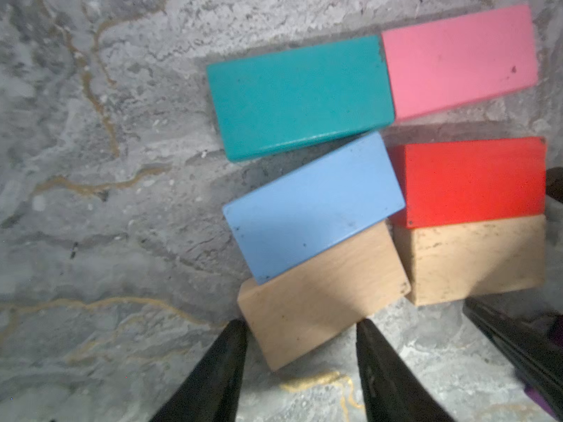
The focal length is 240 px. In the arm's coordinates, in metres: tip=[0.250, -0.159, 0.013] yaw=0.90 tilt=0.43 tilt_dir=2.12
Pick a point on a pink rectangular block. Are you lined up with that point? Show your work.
Pink rectangular block: pixel (459, 62)
Where the gripper would land: (302, 333)
Offset right in the picture ≈ 0.056 m
Offset up in the picture ≈ 0.097 m
Picture right, in the arm's axes = (cos(yaw), sin(yaw)) = (cos(0.90), sin(0.90)) = (0.622, 0.783)
Picture up, in the arm's axes = (-sin(yaw), cos(yaw)) = (-0.783, 0.622)
Move = offset right · picture right + offset up · picture up = 0.056 · (0.622, 0.783) + 0.097 · (-0.783, 0.622) = (-0.041, 0.104) m
Goal = tip + move = (0.250, -0.159) + (-0.041, 0.104) = (0.209, -0.055) m
Distance to move = √((-0.041)² + 0.104²) = 0.112 m
Lined up (within 0.02 m)? 0.112 ≥ 0.02, so no
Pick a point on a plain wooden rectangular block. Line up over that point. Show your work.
Plain wooden rectangular block: pixel (322, 296)
Where the gripper would land: (302, 333)
Offset right in the picture ≈ 0.006 m
Offset up in the picture ≈ 0.018 m
Picture right, in the arm's axes = (cos(yaw), sin(yaw)) = (cos(0.90), sin(0.90)) = (0.622, 0.783)
Picture up, in the arm's axes = (-sin(yaw), cos(yaw)) = (-0.783, 0.622)
Move = offset right · picture right + offset up · picture up = 0.006 · (0.622, 0.783) + 0.018 · (-0.783, 0.622) = (-0.010, 0.016) m
Goal = tip + move = (0.250, -0.159) + (-0.010, 0.016) = (0.240, -0.143) m
Distance to move = √((-0.010)² + 0.016²) = 0.019 m
Lined up before the move (within 0.02 m)? 0.019 < 0.02, so yes
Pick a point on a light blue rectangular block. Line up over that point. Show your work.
Light blue rectangular block: pixel (314, 208)
Where the gripper would land: (302, 333)
Offset right in the picture ≈ 0.003 m
Offset up in the picture ≈ 0.048 m
Picture right, in the arm's axes = (cos(yaw), sin(yaw)) = (cos(0.90), sin(0.90)) = (0.622, 0.783)
Picture up, in the arm's axes = (-sin(yaw), cos(yaw)) = (-0.783, 0.622)
Move = offset right · picture right + offset up · picture up = 0.003 · (0.622, 0.783) + 0.048 · (-0.783, 0.622) = (-0.036, 0.032) m
Goal = tip + move = (0.250, -0.159) + (-0.036, 0.032) = (0.214, -0.127) m
Distance to move = √((-0.036)² + 0.032²) = 0.048 m
Lined up before the move (within 0.02 m)? 0.048 ≥ 0.02, so no
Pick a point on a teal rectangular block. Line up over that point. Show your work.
Teal rectangular block: pixel (299, 96)
Where the gripper would land: (302, 333)
Offset right in the picture ≈ -0.002 m
Offset up in the picture ≈ 0.083 m
Picture right, in the arm's axes = (cos(yaw), sin(yaw)) = (cos(0.90), sin(0.90)) = (0.622, 0.783)
Picture up, in the arm's axes = (-sin(yaw), cos(yaw)) = (-0.783, 0.622)
Move = offset right · picture right + offset up · picture up = -0.002 · (0.622, 0.783) + 0.083 · (-0.783, 0.622) = (-0.066, 0.050) m
Goal = tip + move = (0.250, -0.159) + (-0.066, 0.050) = (0.184, -0.109) m
Distance to move = √((-0.066)² + 0.050²) = 0.083 m
Lined up before the move (within 0.02 m)? 0.083 ≥ 0.02, so no
